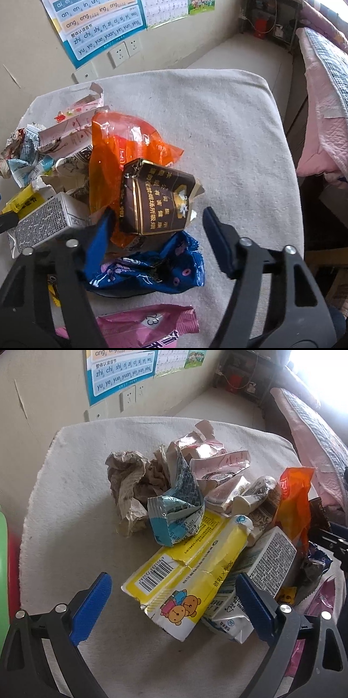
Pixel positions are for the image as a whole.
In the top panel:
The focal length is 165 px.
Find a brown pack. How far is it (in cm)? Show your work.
Location: (157, 198)
Endpoints: (150, 235), (161, 165)
Apparent size = sqrt((161 - 150)^2 + (235 - 165)^2) = 71 px
Physical size: about 4.9 cm
Distance = focal length * physical size / apparent size = 165 * 4.9 / 71 = 11.4 cm
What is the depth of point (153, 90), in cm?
24.8
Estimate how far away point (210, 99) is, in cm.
22.3
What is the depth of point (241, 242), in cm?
7.1
